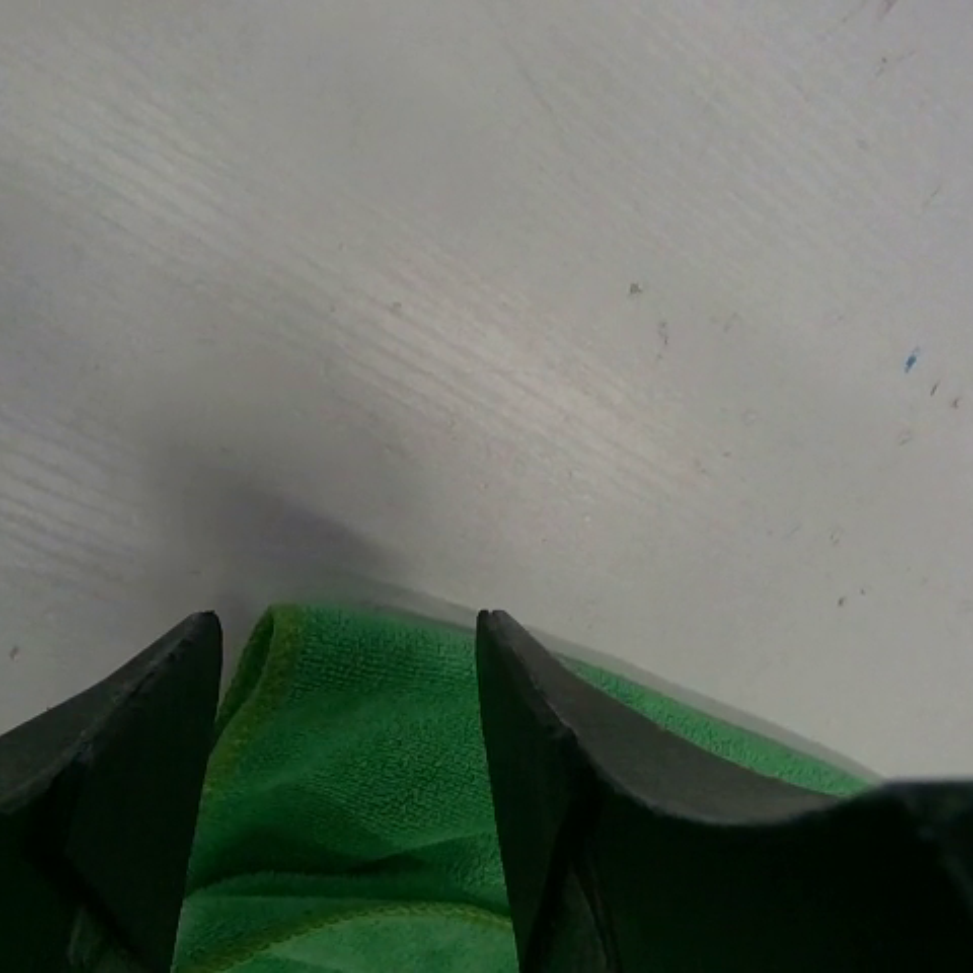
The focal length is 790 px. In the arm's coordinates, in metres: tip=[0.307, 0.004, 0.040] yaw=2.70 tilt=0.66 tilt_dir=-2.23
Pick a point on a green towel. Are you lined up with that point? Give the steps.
Green towel: pixel (347, 842)
Spot straight below the gripper: (333, 574)
Gap right in the picture: about 0.002 m
Gap up in the picture: about -0.062 m
Picture right, in the arm's axes = (cos(yaw), sin(yaw)) = (cos(2.70), sin(2.70)) = (-0.904, 0.427)
Picture up, in the arm's axes = (-sin(yaw), cos(yaw)) = (-0.427, -0.904)
Move = gap right * picture right + gap up * picture up = 0.002 * (-0.904, 0.427) + (-0.062) * (-0.427, -0.904) = (0.025, 0.057) m
New position = tip + move = (0.307, 0.004) + (0.025, 0.057) = (0.332, 0.061) m
Distance to move = sqrt(0.025^2 + 0.057^2) = 0.062 m
Lined up (within 0.02 m)? 0.062 >= 0.02, so no
